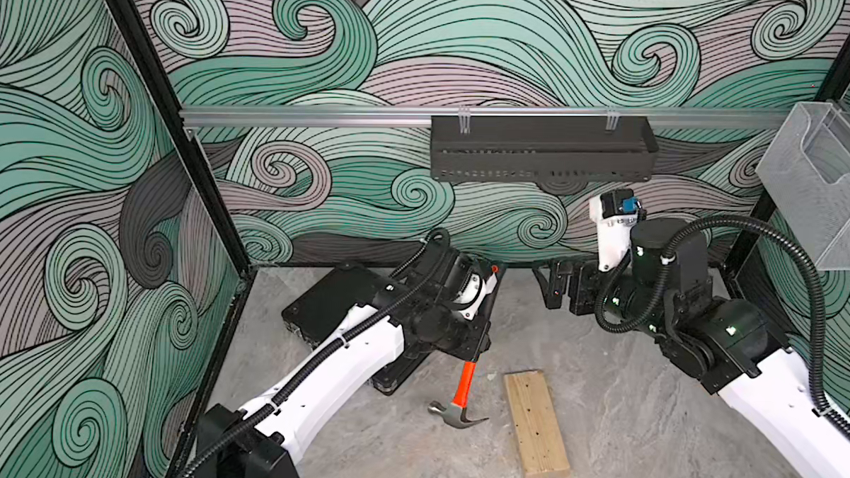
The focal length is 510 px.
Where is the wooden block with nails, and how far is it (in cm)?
(543, 452), 89.1 cm
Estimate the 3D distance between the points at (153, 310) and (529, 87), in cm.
79.5
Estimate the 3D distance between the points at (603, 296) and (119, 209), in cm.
78.0
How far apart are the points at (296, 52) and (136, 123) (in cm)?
30.1
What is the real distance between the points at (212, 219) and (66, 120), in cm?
42.0
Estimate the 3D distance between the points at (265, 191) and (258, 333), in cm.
30.8
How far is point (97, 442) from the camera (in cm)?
79.0
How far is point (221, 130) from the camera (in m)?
1.013
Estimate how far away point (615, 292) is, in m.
0.575
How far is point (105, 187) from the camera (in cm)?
80.3
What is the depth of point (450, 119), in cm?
95.4
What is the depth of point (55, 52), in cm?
71.0
